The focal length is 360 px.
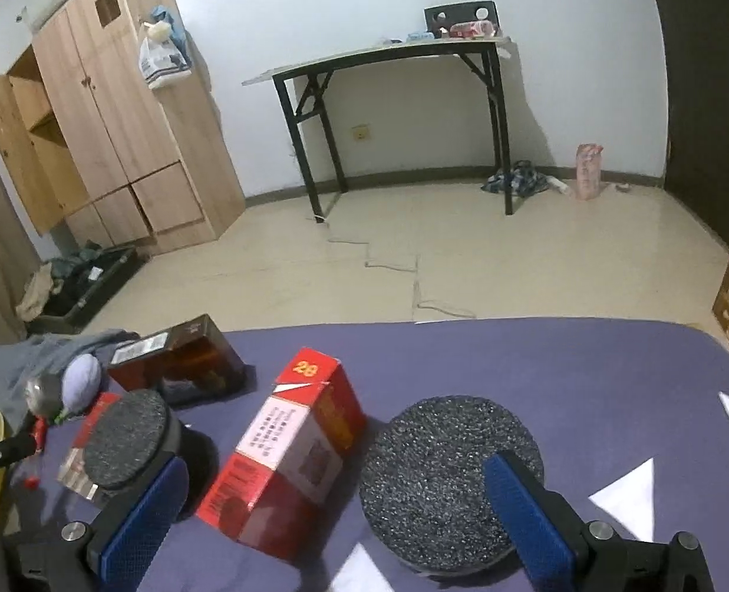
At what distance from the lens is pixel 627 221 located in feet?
4.518

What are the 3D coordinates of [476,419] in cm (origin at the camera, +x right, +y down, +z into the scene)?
(4.6, 4.8, 13.9)

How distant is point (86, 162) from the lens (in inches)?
63.58

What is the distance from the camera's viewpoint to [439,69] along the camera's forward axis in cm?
159.0

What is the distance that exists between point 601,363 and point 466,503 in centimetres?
15.7

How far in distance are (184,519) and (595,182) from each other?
1.998 m

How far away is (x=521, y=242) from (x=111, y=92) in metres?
2.069

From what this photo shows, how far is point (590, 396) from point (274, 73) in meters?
1.609

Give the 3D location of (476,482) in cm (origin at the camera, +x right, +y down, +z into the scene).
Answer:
(4.3, 6.6, 11.8)

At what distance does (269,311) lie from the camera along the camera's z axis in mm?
1258

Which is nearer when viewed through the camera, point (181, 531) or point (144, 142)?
point (181, 531)

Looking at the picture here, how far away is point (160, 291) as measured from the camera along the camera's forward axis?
1.587 m

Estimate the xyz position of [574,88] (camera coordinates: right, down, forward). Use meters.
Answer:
(1.098, -1.125, 1.473)

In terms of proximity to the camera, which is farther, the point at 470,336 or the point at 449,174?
the point at 449,174

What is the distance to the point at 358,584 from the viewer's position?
140 mm

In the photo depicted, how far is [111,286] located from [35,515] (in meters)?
1.847

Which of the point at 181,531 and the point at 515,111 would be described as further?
the point at 515,111

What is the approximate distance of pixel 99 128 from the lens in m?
1.492

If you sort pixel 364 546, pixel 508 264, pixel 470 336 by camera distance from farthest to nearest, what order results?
pixel 508 264, pixel 470 336, pixel 364 546

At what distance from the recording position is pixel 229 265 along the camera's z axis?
1624 mm

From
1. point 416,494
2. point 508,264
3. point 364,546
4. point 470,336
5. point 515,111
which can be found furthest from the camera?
point 515,111

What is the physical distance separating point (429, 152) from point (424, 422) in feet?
6.367

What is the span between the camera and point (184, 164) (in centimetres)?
163.9
